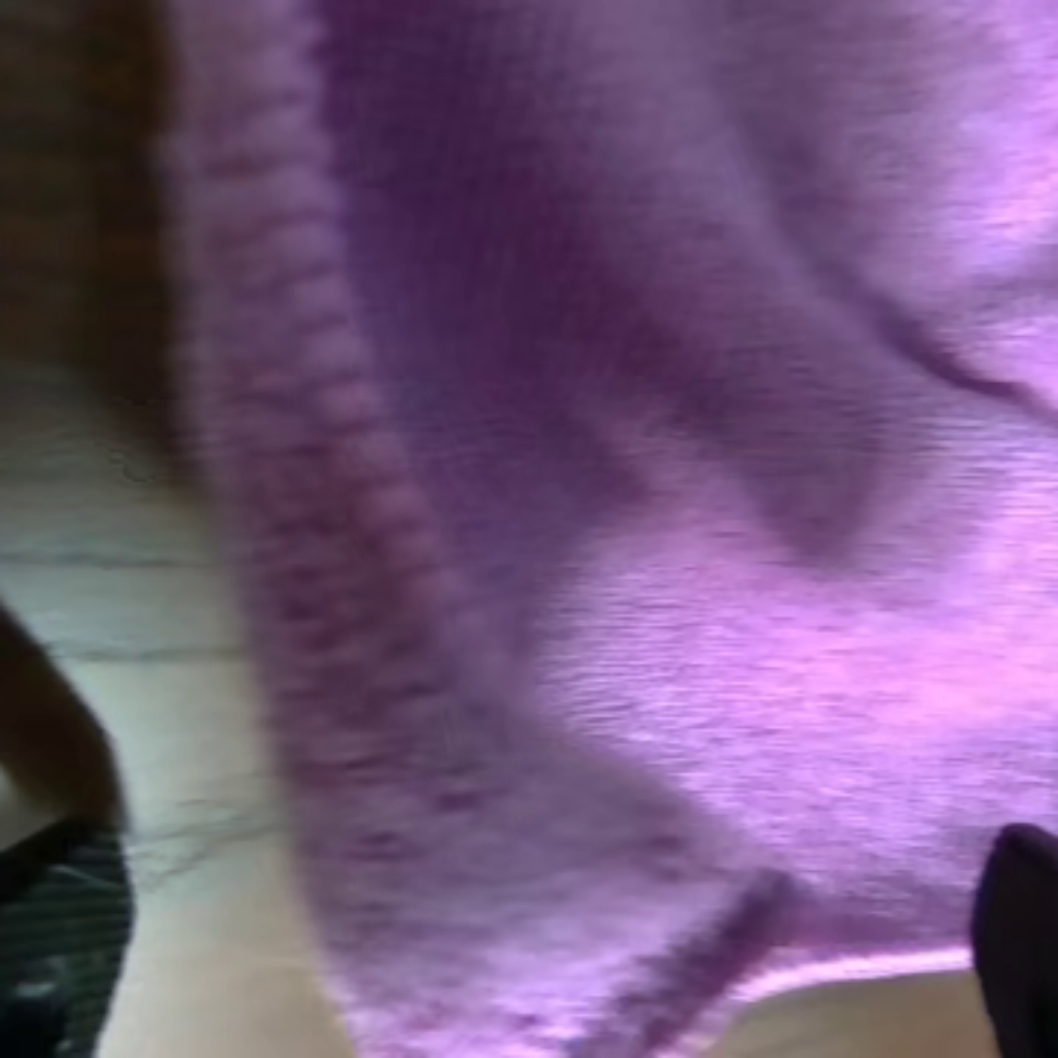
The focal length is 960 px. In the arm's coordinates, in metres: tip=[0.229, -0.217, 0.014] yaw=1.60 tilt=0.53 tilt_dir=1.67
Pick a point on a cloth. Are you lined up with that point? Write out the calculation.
Cloth: pixel (833, 362)
Going straight down, the gripper lands at: (423, 731)
Gap right in the image ~ 0.049 m
Gap up in the image ~ 0.043 m
Image right, in the arm's axes = (cos(yaw), sin(yaw)) = (cos(1.60), sin(1.60)) = (-0.029, 1.000)
Image up, in the arm's axes = (-sin(yaw), cos(yaw)) = (-1.000, -0.029)
Move = gap right * image right + gap up * image up = 0.049 * (-0.029, 1.000) + 0.043 * (-1.000, -0.029) = (-0.044, 0.048) m
New position = tip + move = (0.229, -0.217) + (-0.044, 0.048) = (0.185, -0.169) m
Distance to move = sqrt((-0.044)**2 + 0.048**2) = 0.065 m
Lined up (within 0.02 m)? 0.065 >= 0.02, so no
